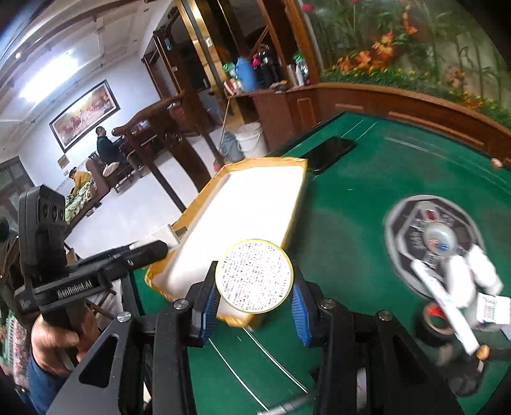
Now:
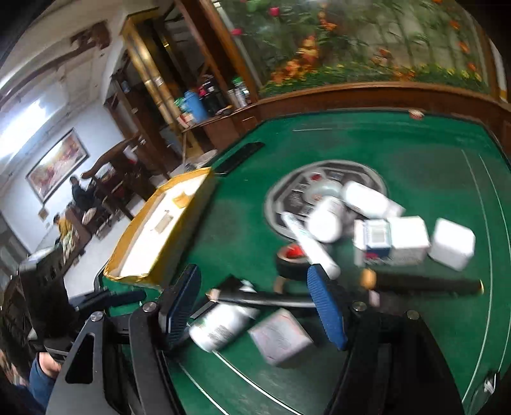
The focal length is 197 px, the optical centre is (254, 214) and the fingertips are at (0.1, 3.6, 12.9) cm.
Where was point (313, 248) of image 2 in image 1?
[460, 320]
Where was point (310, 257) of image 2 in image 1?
[458, 331]
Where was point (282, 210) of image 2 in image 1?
[405, 251]
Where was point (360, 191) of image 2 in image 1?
[481, 258]
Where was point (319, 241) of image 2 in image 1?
[458, 308]
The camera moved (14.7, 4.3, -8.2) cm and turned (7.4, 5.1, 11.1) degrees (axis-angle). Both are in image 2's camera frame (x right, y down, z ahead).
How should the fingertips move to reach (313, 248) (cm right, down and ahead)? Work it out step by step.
Match in image 1: (460, 320)
Lens distortion: too large to triangulate
Depth by eye ≈ 17.6 cm
Right of the camera ≈ 5.5 cm
Down from the camera ≈ 3.1 cm
Offset = (right, down, depth) - fingertips = (5.5, 3.1, 17.6) - (0.1, 3.6, 12.9) = (5.4, -0.5, 4.7) cm
Between the fingers? no
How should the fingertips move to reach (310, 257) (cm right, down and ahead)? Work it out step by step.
Match in image 1: (458, 331)
Lens distortion: too large to triangulate
Depth by eye ≈ 17.2 cm
Right of the camera ≈ 5.2 cm
Down from the camera ≈ 3.9 cm
Offset = (right, down, depth) - fingertips = (5.2, 3.9, 17.2) - (0.1, 3.6, 12.9) = (5.1, 0.3, 4.3) cm
Between the fingers? no
